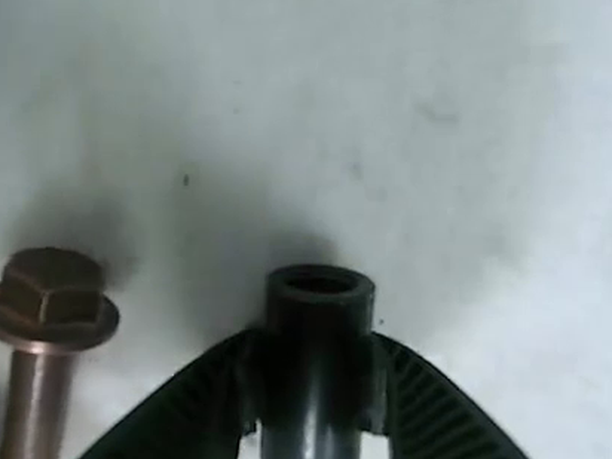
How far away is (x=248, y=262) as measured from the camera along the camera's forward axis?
11.7cm

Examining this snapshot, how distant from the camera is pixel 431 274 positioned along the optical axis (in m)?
0.123

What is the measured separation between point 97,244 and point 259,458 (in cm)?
5.3

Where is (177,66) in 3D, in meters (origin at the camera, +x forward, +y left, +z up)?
(0.106, 0.020, 0.025)

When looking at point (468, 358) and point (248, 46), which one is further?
point (468, 358)

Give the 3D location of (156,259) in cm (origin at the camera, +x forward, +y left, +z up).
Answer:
(11.4, 2.5, -0.5)

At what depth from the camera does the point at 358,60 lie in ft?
0.361

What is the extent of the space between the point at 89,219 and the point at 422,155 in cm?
5.7

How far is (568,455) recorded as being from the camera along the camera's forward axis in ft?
0.457

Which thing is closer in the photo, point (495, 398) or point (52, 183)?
point (52, 183)

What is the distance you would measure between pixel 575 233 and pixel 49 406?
9.7 cm

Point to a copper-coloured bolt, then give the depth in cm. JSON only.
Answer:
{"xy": [37, 363], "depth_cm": 10.5}

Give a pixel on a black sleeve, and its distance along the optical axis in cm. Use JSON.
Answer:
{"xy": [317, 308], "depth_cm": 10.9}

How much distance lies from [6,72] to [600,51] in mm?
97

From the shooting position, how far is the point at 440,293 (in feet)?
0.408

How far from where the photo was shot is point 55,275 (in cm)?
10.3

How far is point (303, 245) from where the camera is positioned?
0.387 ft

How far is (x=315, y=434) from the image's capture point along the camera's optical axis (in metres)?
0.113
